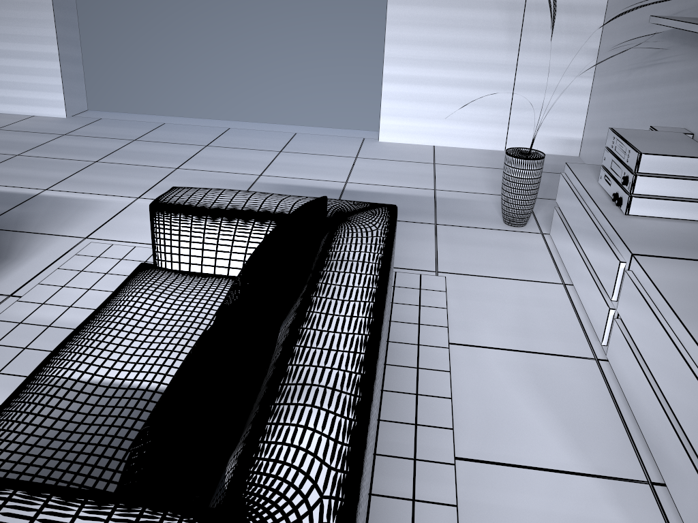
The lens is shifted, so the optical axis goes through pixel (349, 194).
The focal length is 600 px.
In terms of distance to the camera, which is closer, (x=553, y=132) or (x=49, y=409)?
(x=49, y=409)

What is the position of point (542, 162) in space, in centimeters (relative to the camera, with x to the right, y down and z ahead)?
(107, -18, 333)

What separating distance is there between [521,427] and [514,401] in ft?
0.41

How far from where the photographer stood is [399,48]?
4.86m

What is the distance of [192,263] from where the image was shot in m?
2.19

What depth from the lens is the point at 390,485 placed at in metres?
1.69

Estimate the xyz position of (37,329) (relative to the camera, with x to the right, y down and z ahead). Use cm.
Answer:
(-121, 52, 232)

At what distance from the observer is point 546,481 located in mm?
1732

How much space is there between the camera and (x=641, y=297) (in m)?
1.98

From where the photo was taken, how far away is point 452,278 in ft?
9.43

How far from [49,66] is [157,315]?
13.9 ft

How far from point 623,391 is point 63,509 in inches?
70.6

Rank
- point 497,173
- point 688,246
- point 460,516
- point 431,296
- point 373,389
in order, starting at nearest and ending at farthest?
point 373,389
point 460,516
point 688,246
point 431,296
point 497,173

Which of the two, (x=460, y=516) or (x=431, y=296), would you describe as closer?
(x=460, y=516)

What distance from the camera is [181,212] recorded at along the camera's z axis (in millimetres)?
2127

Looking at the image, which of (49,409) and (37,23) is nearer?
(49,409)

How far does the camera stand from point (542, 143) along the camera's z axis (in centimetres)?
498

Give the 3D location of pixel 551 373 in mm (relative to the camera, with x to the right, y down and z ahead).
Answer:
(744, 659, 2211)

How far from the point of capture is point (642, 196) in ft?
8.07

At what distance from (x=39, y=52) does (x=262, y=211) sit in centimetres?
418

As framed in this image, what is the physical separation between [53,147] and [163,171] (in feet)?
3.55

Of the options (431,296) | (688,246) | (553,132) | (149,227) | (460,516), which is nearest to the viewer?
(460,516)

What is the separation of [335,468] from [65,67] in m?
5.25
